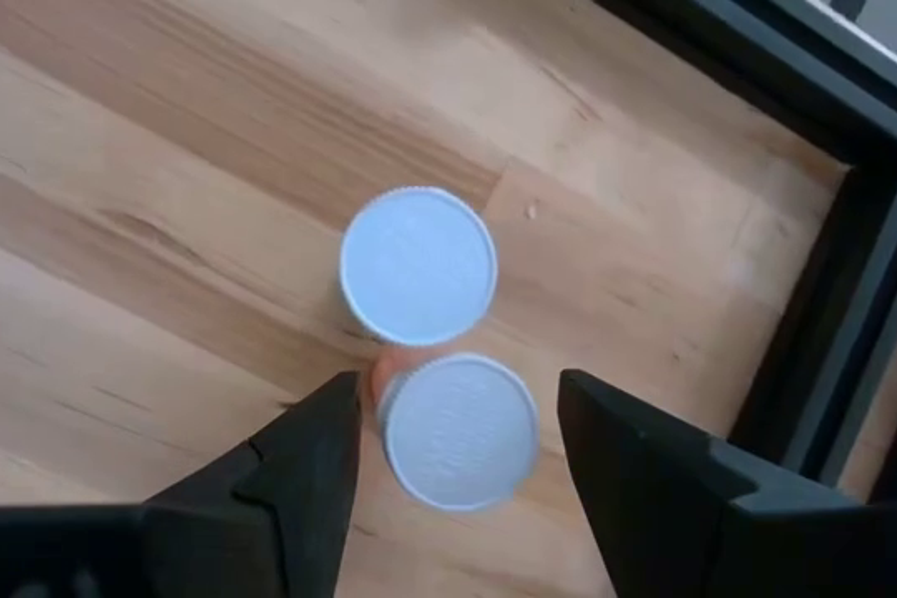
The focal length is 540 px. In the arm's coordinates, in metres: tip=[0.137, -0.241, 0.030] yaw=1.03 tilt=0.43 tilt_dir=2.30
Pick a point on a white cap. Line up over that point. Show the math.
White cap: at (419, 268)
Where the gripper would land: (469, 389)
Gap right in the picture ≈ -0.014 m
Gap up in the picture ≈ 0.021 m
Picture right, in the arm's axes = (cos(yaw), sin(yaw)) = (cos(1.03), sin(1.03)) = (0.515, 0.857)
Picture up, in the arm's axes = (-sin(yaw), cos(yaw)) = (-0.857, 0.515)
Move = gap right · picture right + gap up · picture up = -0.014 · (0.515, 0.857) + 0.021 · (-0.857, 0.515) = (-0.025, -0.001) m
Target = tip + move = (0.137, -0.241) + (-0.025, -0.001) = (0.112, -0.242) m
Length of the move = √((-0.025)² + (-0.001)²) = 0.025 m
Lined up to begin with (within 0.02 m)? 0.025 ≥ 0.02, so no
